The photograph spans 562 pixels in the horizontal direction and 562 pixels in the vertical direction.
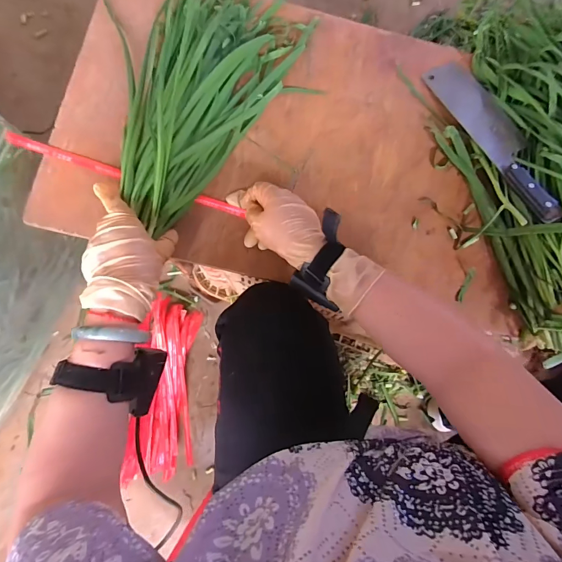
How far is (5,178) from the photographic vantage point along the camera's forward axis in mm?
578

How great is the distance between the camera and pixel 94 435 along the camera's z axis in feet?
1.098

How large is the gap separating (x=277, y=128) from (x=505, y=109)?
1.073ft

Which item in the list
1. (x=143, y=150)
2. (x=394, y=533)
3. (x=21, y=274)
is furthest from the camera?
(x=21, y=274)

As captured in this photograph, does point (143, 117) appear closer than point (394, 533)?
No

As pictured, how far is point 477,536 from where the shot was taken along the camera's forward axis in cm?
20.0

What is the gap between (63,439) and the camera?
320 mm

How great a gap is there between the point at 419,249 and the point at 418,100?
22.5 cm

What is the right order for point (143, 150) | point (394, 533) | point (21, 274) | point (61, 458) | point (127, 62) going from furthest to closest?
point (21, 274) > point (127, 62) > point (143, 150) > point (61, 458) > point (394, 533)

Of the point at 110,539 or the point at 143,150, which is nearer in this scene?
the point at 110,539

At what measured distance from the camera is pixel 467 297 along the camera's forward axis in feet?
1.602

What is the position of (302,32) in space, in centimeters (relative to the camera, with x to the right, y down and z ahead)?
(3.1, -35.4, 50.9)

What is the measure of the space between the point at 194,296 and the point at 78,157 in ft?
1.350

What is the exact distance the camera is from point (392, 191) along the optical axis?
49.4 centimetres

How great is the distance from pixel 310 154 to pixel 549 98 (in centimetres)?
33.2

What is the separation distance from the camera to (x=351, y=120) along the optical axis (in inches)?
20.09

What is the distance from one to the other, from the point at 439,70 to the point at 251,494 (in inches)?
23.45

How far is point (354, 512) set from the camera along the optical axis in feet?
0.823

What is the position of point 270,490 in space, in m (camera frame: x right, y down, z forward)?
(-0.007, 0.153, 0.268)

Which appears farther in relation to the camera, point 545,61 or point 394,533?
point 545,61

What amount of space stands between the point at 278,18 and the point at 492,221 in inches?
16.30

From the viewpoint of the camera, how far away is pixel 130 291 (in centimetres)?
36.0

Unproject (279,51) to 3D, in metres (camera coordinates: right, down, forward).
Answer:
(-0.001, -0.327, 0.510)
